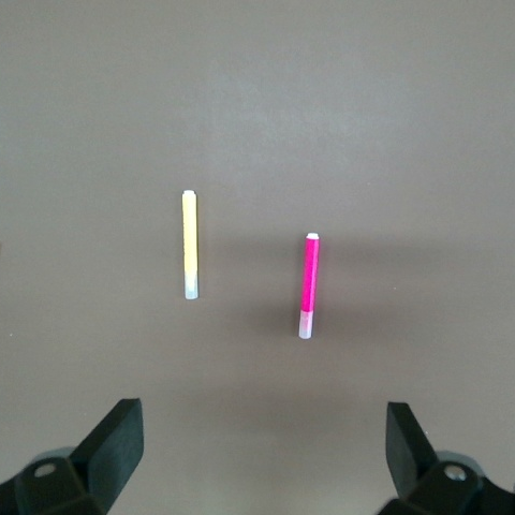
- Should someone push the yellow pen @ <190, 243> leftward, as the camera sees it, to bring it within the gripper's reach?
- No.
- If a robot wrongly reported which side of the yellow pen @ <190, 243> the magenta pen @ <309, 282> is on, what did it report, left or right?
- Left.
